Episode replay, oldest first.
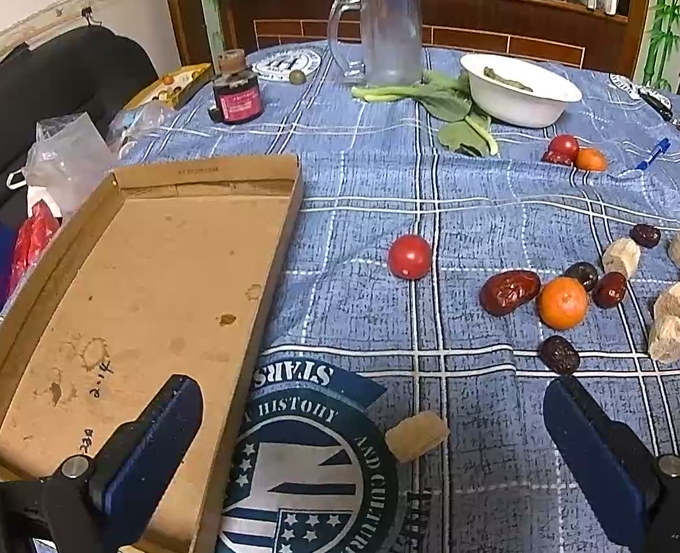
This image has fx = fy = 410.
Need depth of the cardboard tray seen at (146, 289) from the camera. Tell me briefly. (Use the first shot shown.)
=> Looks like 11.3 in.
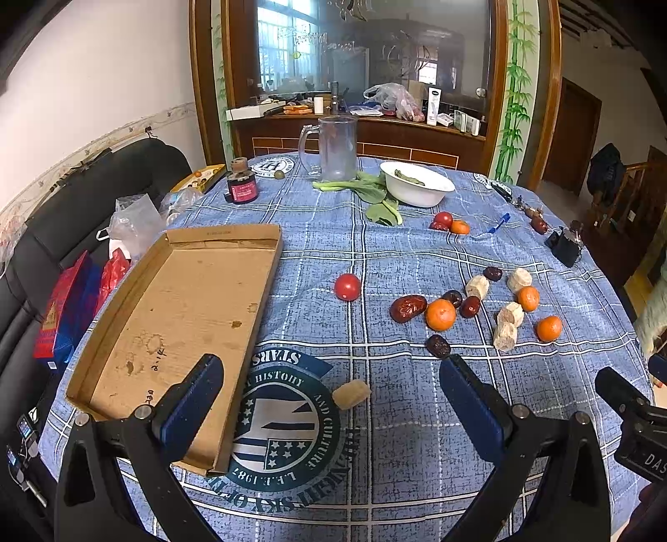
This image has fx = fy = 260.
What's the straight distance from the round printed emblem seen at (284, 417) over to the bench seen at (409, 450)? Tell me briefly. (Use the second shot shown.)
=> Approximately 4.3 in.
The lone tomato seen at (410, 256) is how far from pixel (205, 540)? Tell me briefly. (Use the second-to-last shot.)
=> That's roughly 8.2 in.
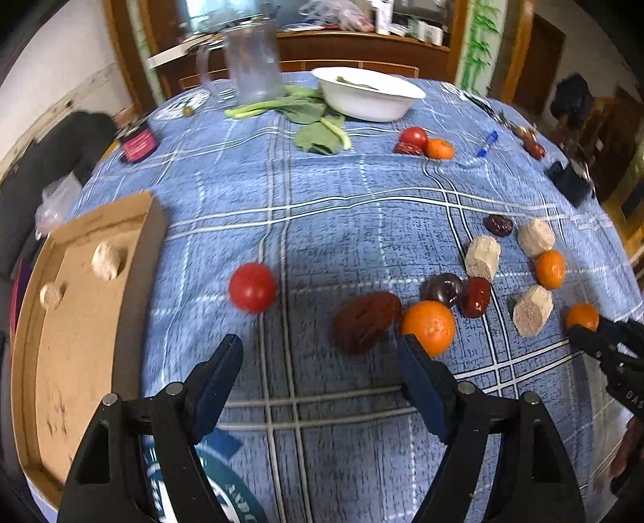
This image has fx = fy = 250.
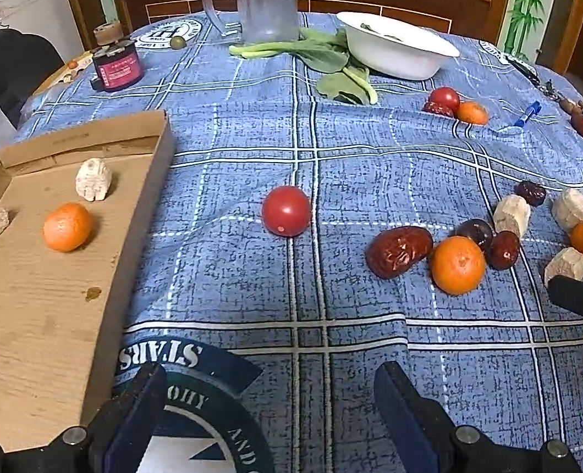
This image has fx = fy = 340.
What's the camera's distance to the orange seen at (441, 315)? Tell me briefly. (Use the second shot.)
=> The orange seen at (441, 315) sits about 9.7 in away.
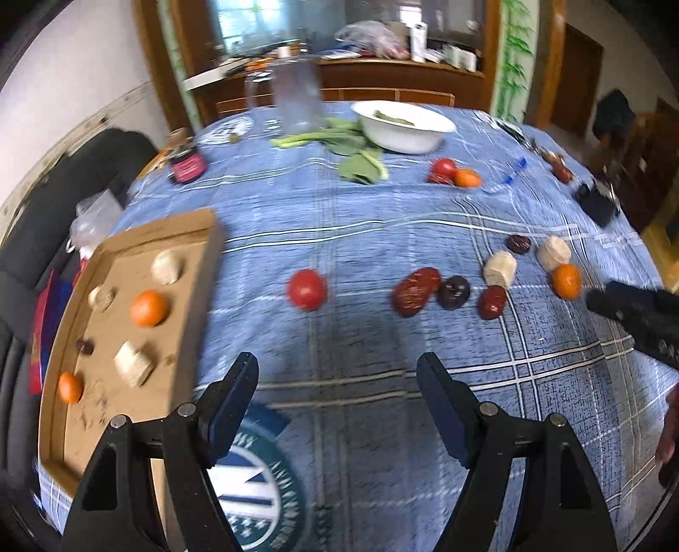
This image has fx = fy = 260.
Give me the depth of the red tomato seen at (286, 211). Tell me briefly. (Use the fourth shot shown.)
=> Its depth is about 7.7 in.
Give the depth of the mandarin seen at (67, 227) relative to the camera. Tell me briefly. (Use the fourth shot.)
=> 7.2 in.
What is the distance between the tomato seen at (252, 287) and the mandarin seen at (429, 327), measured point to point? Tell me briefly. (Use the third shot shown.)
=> roughly 4.0 in
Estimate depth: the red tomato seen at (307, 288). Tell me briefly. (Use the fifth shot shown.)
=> Around 7.4 in.
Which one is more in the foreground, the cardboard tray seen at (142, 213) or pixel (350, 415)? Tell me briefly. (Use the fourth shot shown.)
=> It looks like pixel (350, 415) is nearer.
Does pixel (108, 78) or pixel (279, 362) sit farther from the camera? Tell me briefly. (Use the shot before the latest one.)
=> Probably pixel (108, 78).
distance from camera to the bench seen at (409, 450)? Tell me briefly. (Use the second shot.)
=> It's about 6.7 in away.
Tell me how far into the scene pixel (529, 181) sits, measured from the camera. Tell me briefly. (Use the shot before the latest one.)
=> 9.4 in from the camera.
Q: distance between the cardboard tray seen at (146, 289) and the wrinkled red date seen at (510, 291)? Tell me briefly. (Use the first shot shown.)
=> About 10.2 in apart.
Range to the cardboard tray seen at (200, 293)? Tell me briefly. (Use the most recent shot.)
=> Looks like 7.5 in.
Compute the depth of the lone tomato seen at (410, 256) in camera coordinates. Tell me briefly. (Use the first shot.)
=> 10.4 in, roughly.
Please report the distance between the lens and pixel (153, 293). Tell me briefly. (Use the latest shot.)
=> Somewhere near 7.4 in.
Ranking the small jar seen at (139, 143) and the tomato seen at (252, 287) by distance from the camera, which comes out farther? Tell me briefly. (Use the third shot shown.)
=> That would be the small jar.
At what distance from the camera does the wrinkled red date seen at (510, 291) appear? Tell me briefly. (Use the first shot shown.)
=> Depth: 9.2 in.
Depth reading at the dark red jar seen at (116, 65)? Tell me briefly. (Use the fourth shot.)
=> Close to 13.2 in.
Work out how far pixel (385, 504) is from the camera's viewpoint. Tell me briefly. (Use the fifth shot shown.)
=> Maybe 4.6 in.
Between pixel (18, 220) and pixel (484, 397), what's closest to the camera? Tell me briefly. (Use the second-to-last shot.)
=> Looks like pixel (484, 397).
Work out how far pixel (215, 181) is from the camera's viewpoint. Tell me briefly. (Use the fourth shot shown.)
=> Estimated at 9.5 in.
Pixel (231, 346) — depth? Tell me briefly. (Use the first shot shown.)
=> Its depth is about 9.9 in.
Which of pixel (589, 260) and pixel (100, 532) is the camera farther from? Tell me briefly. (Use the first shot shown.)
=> Pixel (589, 260), it's more distant.
